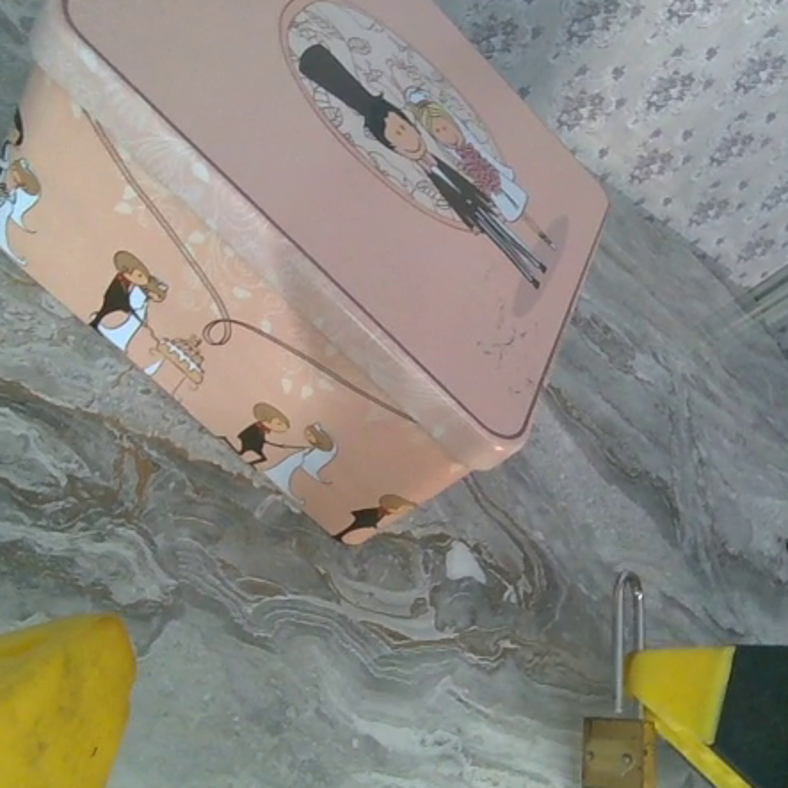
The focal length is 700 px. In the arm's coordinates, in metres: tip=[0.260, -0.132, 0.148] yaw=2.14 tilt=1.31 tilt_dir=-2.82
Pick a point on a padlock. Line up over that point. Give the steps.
Padlock: pixel (618, 755)
Spot straight below the gripper: below the image
Offset right in the image ≈ 0.170 m
Offset up in the image ≈ 0.042 m
Image right, in the arm's axes = (cos(yaw), sin(yaw)) = (cos(2.14), sin(2.14)) = (-0.539, 0.842)
Image up, in the arm's axes = (-sin(yaw), cos(yaw)) = (-0.842, -0.539)
Move = offset right · image right + offset up · image up = 0.170 · (-0.539, 0.842) + 0.042 · (-0.842, -0.539) = (-0.127, 0.121) m
Target = tip + move = (0.260, -0.132) + (-0.127, 0.121) = (0.133, -0.011) m
Distance to move = √((-0.127)² + 0.121²) = 0.175 m
Lined up before moving (within 0.02 m)? 0.175 ≥ 0.02, so no
